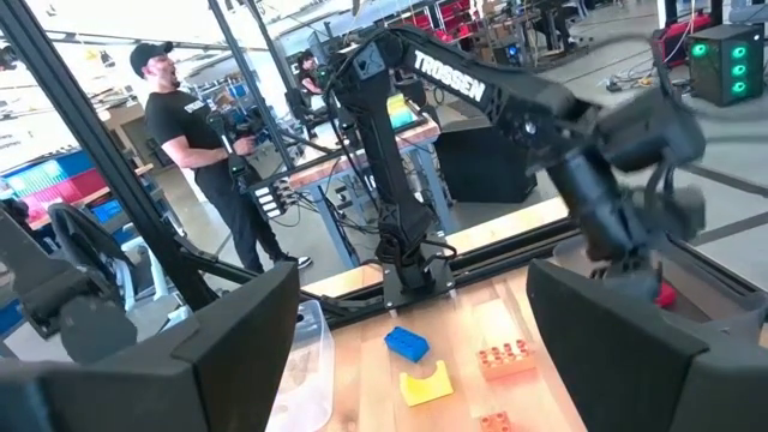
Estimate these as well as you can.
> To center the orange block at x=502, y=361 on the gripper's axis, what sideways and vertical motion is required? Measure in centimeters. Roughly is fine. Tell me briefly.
Move 14 centimeters to the right and 28 centimeters down.
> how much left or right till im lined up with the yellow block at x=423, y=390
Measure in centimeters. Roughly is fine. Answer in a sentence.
Measured sideways from the fingers, the position of the yellow block at x=423, y=390 is 4 centimeters to the right.
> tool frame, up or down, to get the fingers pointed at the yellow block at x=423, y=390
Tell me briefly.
Go down.
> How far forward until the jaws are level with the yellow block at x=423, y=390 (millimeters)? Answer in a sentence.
The along-axis distance from the fingertips to the yellow block at x=423, y=390 works out to 292 millimeters.
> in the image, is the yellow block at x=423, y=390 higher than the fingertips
No.
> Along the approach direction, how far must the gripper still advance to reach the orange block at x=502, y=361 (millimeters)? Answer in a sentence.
The axial distance from the jaws to the orange block at x=502, y=361 is 285 millimeters.
